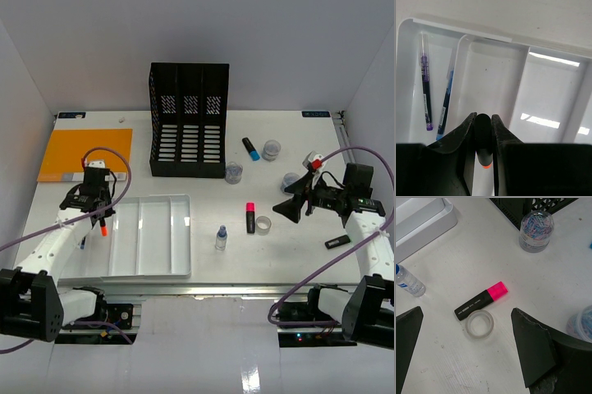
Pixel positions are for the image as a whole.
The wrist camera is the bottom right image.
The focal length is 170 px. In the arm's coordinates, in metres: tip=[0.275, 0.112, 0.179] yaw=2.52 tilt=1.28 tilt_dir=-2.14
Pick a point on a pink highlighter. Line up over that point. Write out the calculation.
Pink highlighter: pixel (481, 300)
Where the gripper would land: (483, 336)
Offset right in the image ≈ -0.002 m
Offset up in the image ≈ 0.064 m
Image right, in the arm's axes = (cos(yaw), sin(yaw)) = (cos(2.52), sin(2.52)) = (-0.813, 0.582)
Image up, in the arm's axes = (-sin(yaw), cos(yaw)) = (-0.582, -0.813)
Move = offset right × image right + offset up × image up = -0.002 × (-0.813, 0.582) + 0.064 × (-0.582, -0.813) = (-0.036, -0.053) m
Goal = tip + move = (0.275, 0.112) + (-0.036, -0.053) = (0.239, 0.059) m
Length of the move = √((-0.036)² + (-0.053)²) = 0.064 m
Already lined up (within 0.02 m)? 0.064 ≥ 0.02, so no
